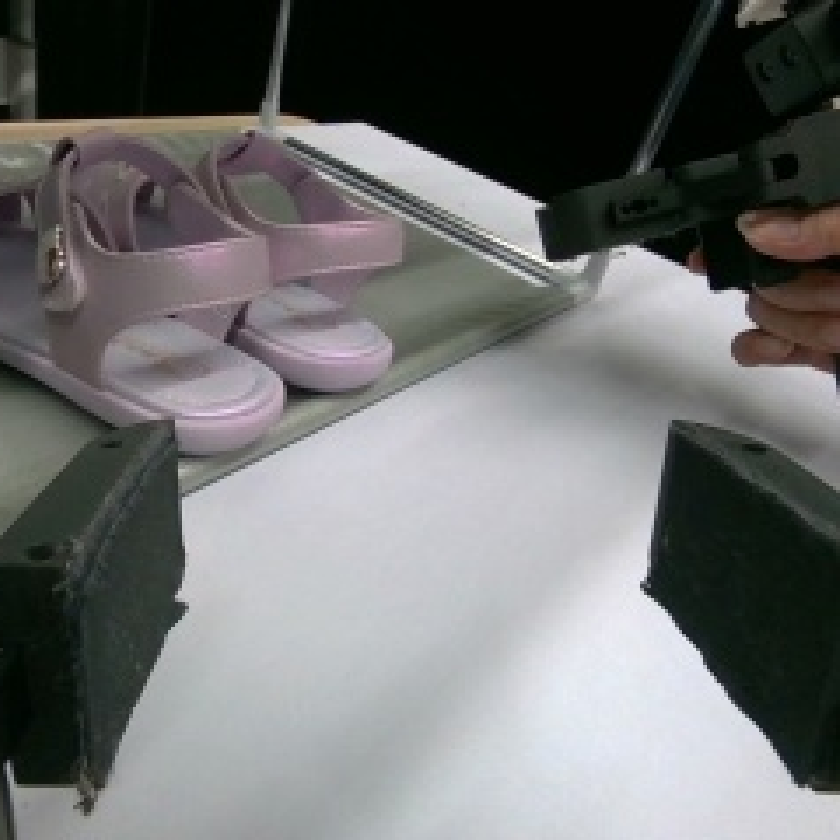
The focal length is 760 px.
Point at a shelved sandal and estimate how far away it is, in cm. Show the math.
Position in the image: (5, 288)
Opposite edges: (49, 384), (166, 160)
Size in pixels = √((166 − 49)² + (384 − 160)²) = 253 px
Actual size ≈ 8.4 cm
Distance = focal length × actual size / size in pixels = 760 × 8.4 / 253 = 25.2 cm
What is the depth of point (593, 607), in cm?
22.8
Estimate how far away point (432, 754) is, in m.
0.177
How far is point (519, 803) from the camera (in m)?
0.172
